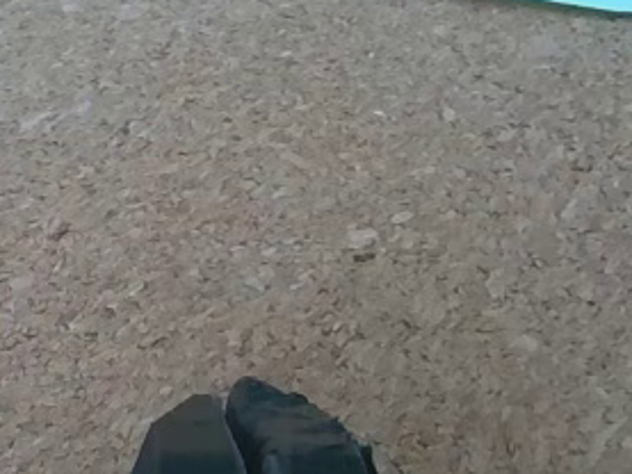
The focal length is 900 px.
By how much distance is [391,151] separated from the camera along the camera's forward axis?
0.466ft

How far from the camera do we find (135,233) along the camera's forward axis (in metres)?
0.13

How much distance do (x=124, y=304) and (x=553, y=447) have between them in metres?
0.06

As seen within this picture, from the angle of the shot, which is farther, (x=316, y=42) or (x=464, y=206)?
(x=316, y=42)

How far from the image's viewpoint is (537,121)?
146mm

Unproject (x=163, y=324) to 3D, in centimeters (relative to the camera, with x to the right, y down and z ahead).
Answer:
(-2.0, 1.2, 11.8)

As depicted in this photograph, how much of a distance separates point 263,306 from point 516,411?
3.4 centimetres

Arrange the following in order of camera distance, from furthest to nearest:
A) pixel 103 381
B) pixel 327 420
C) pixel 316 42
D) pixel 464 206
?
1. pixel 316 42
2. pixel 464 206
3. pixel 103 381
4. pixel 327 420

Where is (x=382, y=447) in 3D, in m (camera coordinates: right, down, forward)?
(0.008, 0.025, 0.105)

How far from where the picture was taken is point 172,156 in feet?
0.47

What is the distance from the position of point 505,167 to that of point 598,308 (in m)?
0.03

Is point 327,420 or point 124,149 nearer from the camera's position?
point 327,420

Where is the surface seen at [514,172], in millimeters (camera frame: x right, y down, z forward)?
(28, -9, 138)

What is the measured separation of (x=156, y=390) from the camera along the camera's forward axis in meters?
0.11

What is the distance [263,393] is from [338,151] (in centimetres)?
5.7

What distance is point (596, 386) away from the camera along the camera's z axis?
0.11 m

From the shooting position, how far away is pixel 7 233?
131 millimetres

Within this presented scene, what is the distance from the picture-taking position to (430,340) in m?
0.12

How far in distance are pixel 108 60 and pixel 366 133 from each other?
0.05m

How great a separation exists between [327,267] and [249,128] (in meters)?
0.03

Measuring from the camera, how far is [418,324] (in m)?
0.12

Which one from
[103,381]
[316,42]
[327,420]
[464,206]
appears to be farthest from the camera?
[316,42]

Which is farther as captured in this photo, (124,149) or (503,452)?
(124,149)
